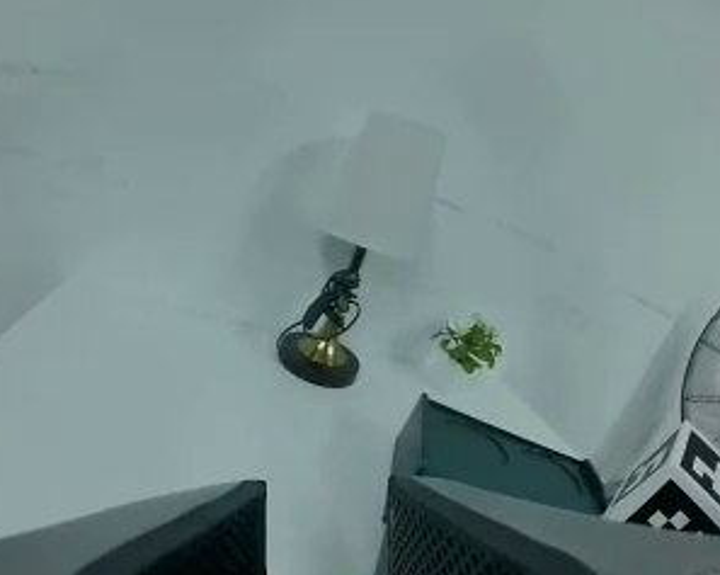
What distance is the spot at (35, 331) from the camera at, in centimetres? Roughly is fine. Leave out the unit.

35

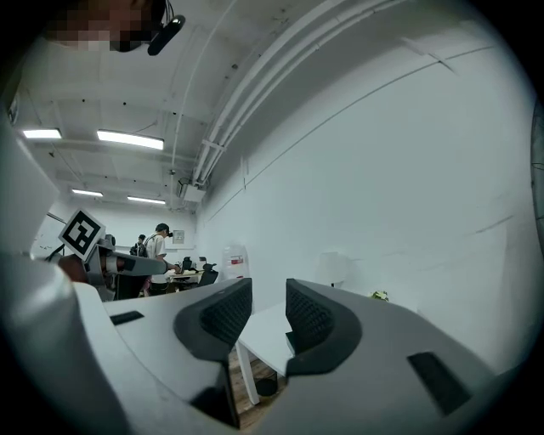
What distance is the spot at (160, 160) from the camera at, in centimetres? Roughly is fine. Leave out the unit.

262

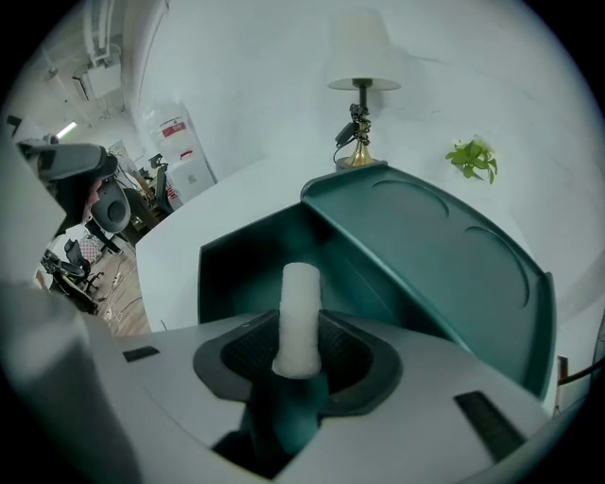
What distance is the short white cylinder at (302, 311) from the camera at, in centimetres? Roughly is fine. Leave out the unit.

10

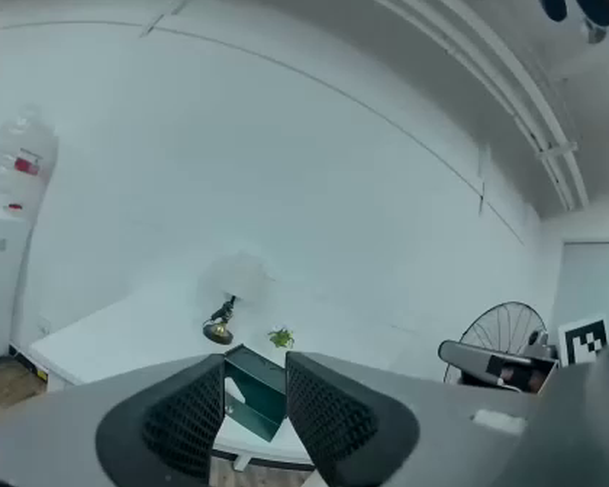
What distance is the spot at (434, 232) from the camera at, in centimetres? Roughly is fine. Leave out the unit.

136

